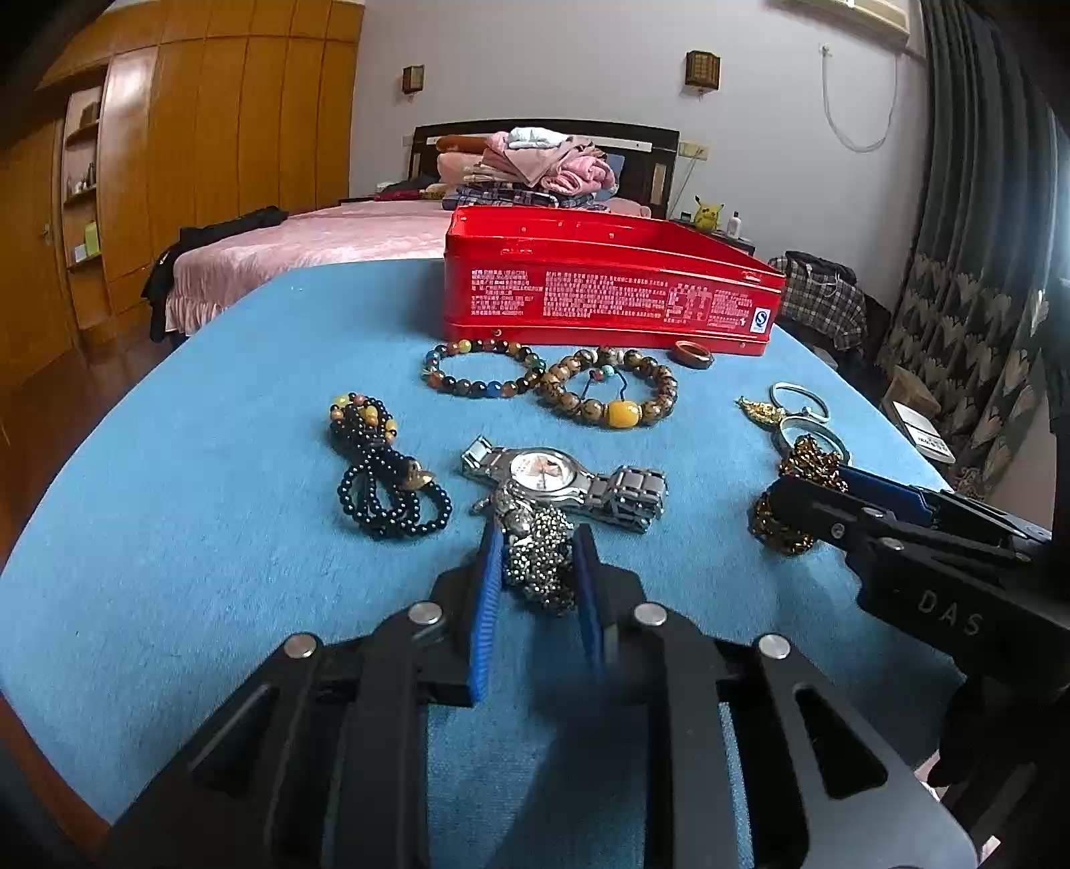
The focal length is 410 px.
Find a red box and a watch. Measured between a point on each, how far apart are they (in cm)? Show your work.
Red box: pixel (533, 276), depth ≈ 22.6 cm
Watch: pixel (629, 499), depth ≈ 13.3 cm
Offset across the image ≈ 11.9 cm
Depth offset = 22.6 − 13.3 = 9.3 cm
Distance = √(offset across the image² + depth offset²) = √(11.9² + 9.3²) = 15.1 cm
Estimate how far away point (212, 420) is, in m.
0.17
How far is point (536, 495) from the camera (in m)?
0.14
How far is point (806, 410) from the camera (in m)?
0.21
